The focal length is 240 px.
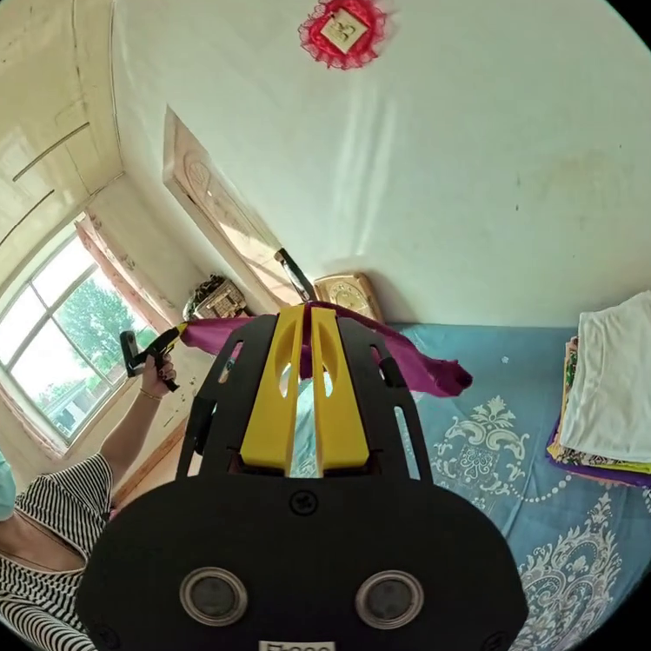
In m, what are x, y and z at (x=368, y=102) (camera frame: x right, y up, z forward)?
(0.120, 0.545, 0.447)

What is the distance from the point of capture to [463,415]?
584mm

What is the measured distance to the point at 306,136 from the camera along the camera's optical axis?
2.045ft

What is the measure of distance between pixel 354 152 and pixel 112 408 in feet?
10.59

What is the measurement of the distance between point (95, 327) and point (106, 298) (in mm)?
370

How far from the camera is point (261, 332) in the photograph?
0.320 feet

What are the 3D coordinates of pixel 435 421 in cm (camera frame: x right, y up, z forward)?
(31.4, -27.1, 62.5)

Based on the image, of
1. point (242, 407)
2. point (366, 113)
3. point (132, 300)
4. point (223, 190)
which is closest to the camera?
point (242, 407)

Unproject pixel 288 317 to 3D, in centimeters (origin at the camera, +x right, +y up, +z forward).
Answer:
(-1.7, 0.4, 10.9)

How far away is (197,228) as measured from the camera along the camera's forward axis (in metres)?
1.73

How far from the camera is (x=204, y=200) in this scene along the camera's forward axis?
1.49 meters

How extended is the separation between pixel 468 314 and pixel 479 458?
1.553 feet

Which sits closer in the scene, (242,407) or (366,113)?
(242,407)

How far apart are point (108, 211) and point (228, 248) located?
178.9cm

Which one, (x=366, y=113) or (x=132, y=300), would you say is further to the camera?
(x=132, y=300)

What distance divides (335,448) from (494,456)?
2.042 ft

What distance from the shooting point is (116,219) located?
194.5 centimetres

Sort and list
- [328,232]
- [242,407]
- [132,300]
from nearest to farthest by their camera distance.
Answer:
[242,407] < [328,232] < [132,300]

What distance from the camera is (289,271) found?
4.252 ft

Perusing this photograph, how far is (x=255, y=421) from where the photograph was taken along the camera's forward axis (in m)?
0.07

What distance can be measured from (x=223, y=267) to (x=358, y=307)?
57.27 inches

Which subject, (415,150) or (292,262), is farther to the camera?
(292,262)

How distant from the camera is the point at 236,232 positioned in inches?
60.41
